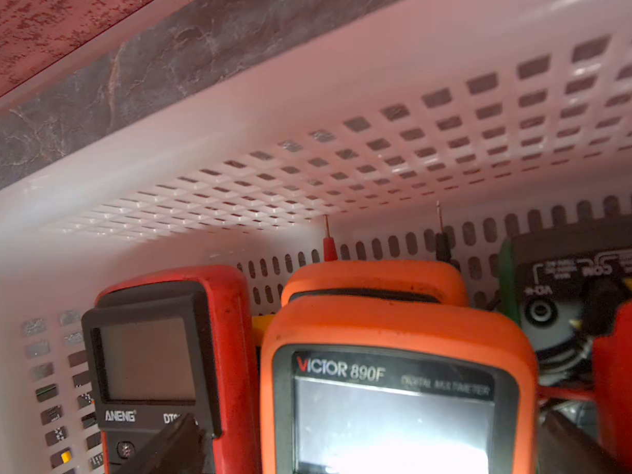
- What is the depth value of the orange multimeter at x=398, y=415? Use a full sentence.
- The distance between the lens and the orange multimeter at x=398, y=415 is 0.090 metres.
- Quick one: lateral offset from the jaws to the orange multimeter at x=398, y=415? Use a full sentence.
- The side-to-side move that centers the gripper on the orange multimeter at x=398, y=415 is 0.009 metres right.
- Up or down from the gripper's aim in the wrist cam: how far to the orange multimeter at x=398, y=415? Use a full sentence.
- Measured in the wrist cam image, the orange multimeter at x=398, y=415's vertical distance from the end effector's aim line is 0.009 metres up.
